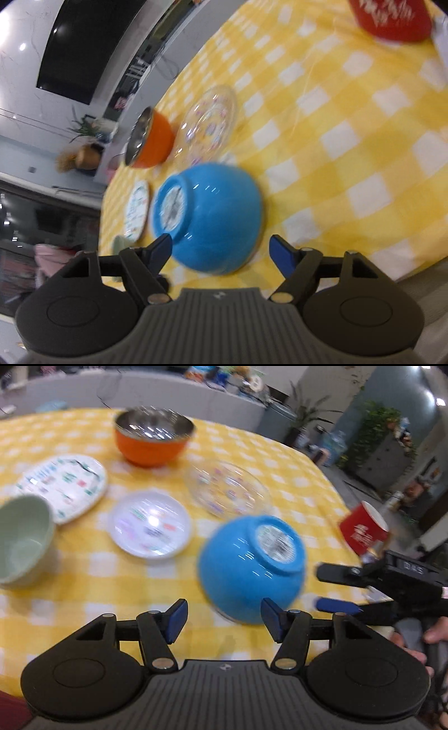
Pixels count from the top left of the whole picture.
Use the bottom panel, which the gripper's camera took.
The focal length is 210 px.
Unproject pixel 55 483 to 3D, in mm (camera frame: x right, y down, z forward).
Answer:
(-232, -93, 203)

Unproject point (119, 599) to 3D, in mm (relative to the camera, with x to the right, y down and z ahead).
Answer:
(-100, 44, 176)

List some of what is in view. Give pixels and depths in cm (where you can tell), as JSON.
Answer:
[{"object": "patterned plate", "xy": [64, 486], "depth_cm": 20.8}, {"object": "glass plate", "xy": [226, 492]}, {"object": "small white plate", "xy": [149, 525], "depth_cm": 23.2}, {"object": "orange steel-lined bowl", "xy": [154, 439], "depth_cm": 23.2}, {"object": "red mug", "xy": [363, 531], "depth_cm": 35.5}, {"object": "green bowl", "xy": [22, 540]}]

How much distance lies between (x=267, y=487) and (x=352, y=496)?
2086 mm

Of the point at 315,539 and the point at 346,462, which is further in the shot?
the point at 346,462

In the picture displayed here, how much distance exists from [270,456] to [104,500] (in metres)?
0.422

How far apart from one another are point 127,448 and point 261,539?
21.6 cm

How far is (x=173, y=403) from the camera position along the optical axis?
49.89 inches

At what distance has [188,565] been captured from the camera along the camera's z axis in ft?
0.748

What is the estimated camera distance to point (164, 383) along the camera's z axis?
1.104 meters

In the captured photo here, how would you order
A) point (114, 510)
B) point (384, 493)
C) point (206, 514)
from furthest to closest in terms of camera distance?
1. point (384, 493)
2. point (206, 514)
3. point (114, 510)

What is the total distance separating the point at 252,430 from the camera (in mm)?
1651

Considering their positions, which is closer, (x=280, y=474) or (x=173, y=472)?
(x=173, y=472)

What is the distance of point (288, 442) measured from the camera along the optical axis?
1843 mm

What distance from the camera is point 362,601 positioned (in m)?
0.319

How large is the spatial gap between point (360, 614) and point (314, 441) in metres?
2.542

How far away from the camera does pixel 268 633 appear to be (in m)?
0.218

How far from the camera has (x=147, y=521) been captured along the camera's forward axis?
0.234m
